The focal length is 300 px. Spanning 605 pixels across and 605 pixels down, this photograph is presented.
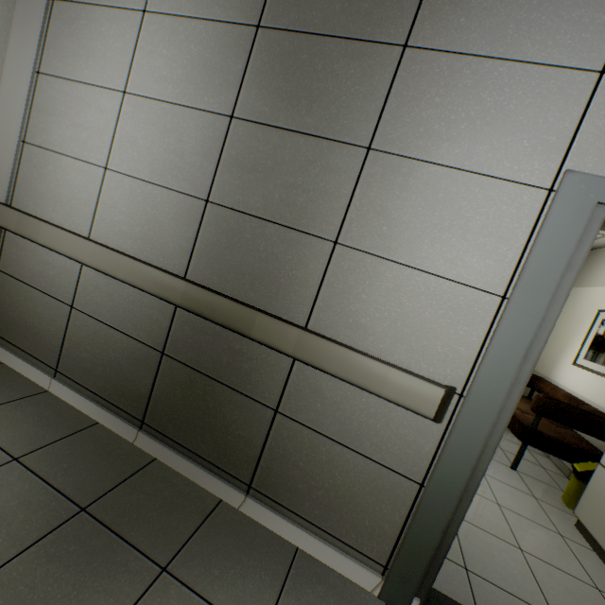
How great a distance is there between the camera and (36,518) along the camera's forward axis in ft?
4.46

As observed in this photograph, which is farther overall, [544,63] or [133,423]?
[133,423]

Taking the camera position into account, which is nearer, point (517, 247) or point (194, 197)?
point (517, 247)

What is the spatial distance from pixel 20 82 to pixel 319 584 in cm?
370

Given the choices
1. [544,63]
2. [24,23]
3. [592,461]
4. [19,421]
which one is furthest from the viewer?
[592,461]

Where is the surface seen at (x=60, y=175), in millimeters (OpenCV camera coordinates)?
(-1684, -887, 2109)

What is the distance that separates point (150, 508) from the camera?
1.59 meters

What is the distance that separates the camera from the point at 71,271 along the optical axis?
6.92 feet

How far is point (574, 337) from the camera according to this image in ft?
15.7

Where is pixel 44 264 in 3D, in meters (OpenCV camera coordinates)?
(-1.86, -0.28, 2.18)

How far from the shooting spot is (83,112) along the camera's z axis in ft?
6.67

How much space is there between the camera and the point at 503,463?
142 inches

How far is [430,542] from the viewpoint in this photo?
1.46 metres

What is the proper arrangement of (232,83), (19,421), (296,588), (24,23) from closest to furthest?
(296,588) → (232,83) → (19,421) → (24,23)

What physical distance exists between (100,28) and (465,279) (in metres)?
2.72

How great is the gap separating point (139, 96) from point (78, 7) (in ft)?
2.73

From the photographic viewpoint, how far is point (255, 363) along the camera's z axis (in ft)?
5.65

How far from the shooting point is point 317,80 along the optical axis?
1.57 metres

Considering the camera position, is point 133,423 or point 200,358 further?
point 133,423

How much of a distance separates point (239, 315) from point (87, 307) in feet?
3.90

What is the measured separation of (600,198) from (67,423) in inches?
121

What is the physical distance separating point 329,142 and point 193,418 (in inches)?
69.4

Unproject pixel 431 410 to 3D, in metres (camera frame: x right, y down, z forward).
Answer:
(0.61, 0.51, 1.42)
